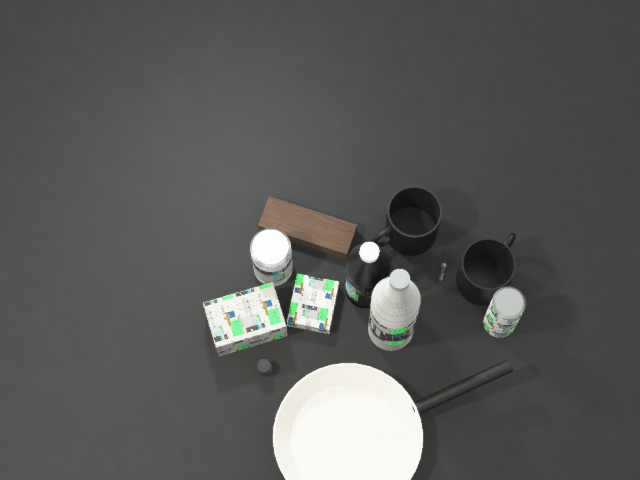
Question: Could you estimate how far the block seen at (309, 227) is from the camera?
(A) 889 centimeters (B) 566 centimeters (C) 361 centimeters (D) 230 centimeters
Answer: (D)

Question: Camera distance of the bottle seen at (394, 311)?
(A) 601 centimeters (B) 352 centimeters (C) 207 centimeters (D) 121 centimeters
Answer: (C)

Question: I'm wondering how far the bottle seen at (394, 311) is from the can seen at (271, 256).
(A) 24 centimeters (B) 14 centimeters
Answer: (A)

Question: How far does the box seen at (313, 303) lie from the point of view of this shot?
(A) 226 centimeters (B) 125 centimeters (C) 70 centimeters
Answer: (A)

Question: The spot at pixel (357, 399): more than 100 centimeters from the lens or not?
(A) Yes (B) No
Answer: (A)

Question: does the can seen at (271, 256) sit further than 400 centimeters away from the lens
(A) No (B) Yes
Answer: (A)

Question: Kindly provide the distance between the box seen at (313, 303) and the block seen at (309, 227).
(A) 28 centimeters (B) 13 centimeters
Answer: (B)

